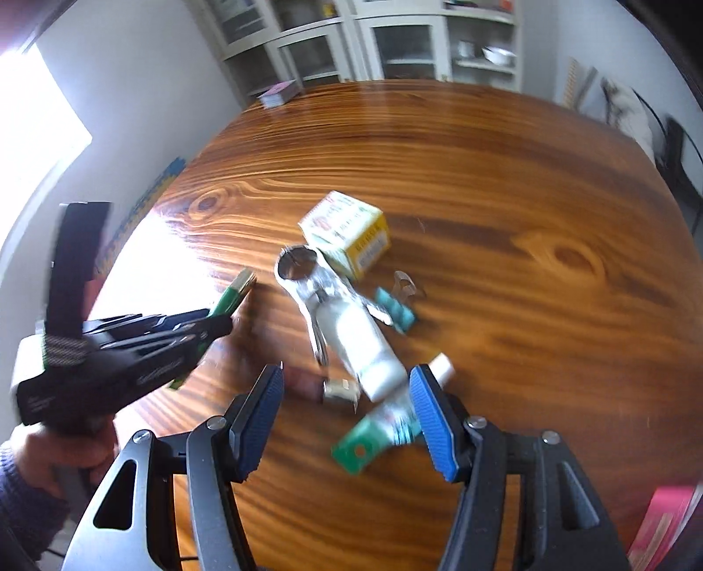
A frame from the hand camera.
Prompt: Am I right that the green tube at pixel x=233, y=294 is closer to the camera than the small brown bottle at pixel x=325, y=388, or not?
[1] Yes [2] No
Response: 2

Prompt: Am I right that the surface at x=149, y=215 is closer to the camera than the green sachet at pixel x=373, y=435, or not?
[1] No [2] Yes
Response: 1

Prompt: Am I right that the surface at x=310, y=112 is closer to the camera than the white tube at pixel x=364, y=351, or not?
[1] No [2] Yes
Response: 1

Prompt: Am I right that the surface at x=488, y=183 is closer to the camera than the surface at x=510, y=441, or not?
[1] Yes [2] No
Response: 2

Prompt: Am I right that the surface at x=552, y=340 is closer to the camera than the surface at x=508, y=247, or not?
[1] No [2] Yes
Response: 2

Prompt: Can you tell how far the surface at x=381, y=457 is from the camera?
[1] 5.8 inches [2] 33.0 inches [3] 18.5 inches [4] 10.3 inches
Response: 1

